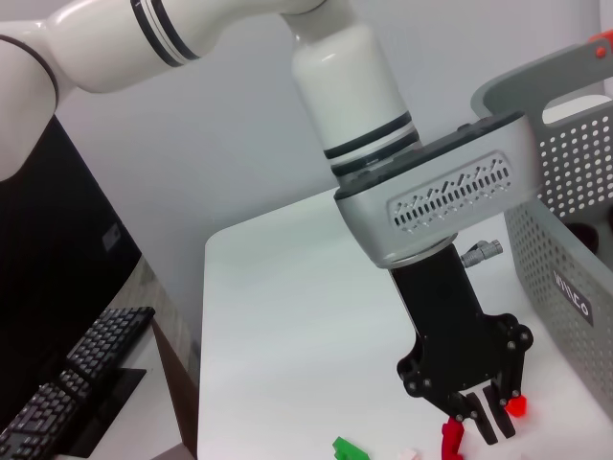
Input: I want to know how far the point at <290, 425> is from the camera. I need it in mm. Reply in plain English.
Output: The camera is separated from the point at <290, 425> by 517 mm.
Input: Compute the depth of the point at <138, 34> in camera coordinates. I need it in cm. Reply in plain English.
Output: Seen from the camera, the point at <138, 34> lies at a depth of 35.1 cm.
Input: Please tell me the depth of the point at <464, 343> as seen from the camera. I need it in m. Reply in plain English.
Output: The point at <464, 343> sits 0.352 m from the camera.
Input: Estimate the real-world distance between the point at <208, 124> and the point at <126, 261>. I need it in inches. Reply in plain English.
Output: A string stretched from the point at <208, 124> to the point at <126, 261> would measure 14.6 in.
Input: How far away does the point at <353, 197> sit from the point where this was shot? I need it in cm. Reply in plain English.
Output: From the lens, the point at <353, 197> is about 31.4 cm away.
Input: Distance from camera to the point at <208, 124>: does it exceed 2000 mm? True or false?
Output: false
